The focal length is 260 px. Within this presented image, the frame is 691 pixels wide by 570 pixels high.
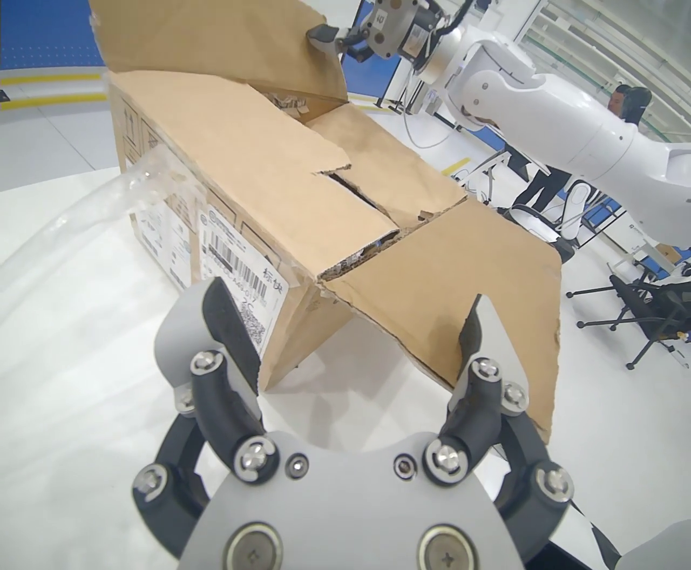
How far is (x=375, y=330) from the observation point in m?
0.329

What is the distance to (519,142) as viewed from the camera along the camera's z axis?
330 mm

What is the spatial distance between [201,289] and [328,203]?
101 mm

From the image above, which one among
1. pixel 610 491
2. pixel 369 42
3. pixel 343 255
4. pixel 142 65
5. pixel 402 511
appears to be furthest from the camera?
pixel 610 491

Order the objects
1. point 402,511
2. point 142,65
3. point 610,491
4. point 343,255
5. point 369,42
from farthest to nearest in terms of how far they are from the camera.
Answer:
point 610,491 > point 369,42 > point 142,65 > point 343,255 > point 402,511

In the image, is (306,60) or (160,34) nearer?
(160,34)

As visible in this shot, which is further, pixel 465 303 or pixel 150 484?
pixel 465 303

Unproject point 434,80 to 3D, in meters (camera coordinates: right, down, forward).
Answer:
(0.103, -0.257, 0.313)

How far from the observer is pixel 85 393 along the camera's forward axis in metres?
0.182

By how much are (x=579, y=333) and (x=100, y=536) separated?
275.7 centimetres

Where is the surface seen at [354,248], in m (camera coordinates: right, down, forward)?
(0.002, -0.022, 0.153)

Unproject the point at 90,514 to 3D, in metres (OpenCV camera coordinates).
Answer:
(-0.169, 0.148, 0.146)

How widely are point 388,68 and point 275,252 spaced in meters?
4.625

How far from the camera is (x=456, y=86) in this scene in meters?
0.310

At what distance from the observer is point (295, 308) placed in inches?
5.93

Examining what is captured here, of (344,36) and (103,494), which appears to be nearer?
(103,494)

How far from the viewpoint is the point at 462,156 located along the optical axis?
419.8 centimetres

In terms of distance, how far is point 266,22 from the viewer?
0.263 m

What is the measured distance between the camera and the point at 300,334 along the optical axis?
0.190 meters

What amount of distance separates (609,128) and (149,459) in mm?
549

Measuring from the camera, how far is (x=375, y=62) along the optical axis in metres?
3.237

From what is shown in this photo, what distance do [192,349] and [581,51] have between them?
821.3 cm

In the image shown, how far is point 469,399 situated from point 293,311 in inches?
4.16
